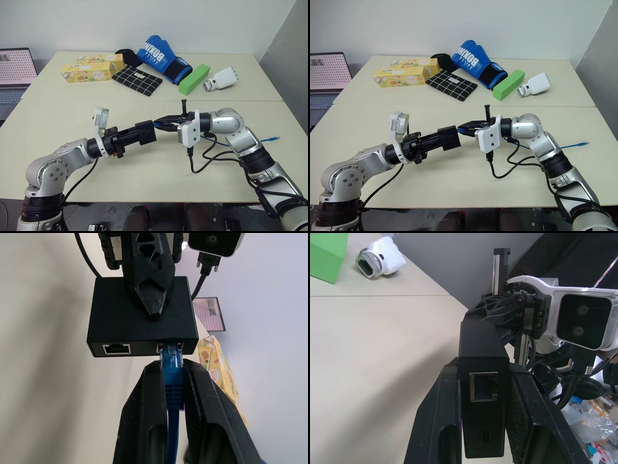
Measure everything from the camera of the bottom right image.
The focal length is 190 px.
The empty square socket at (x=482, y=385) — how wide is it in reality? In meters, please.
0.011m
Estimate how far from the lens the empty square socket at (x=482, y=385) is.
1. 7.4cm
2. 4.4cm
1
